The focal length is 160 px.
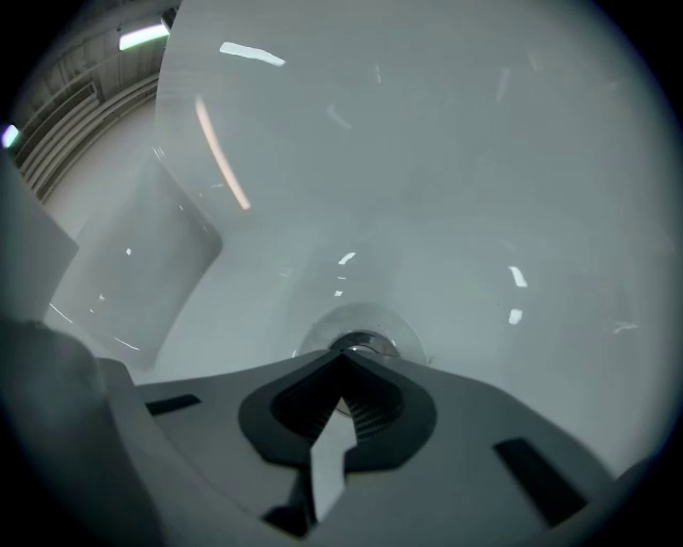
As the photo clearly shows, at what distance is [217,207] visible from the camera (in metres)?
0.351

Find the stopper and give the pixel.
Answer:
[363,344]

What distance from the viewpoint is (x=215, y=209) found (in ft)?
1.156

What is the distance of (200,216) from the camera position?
35.3cm
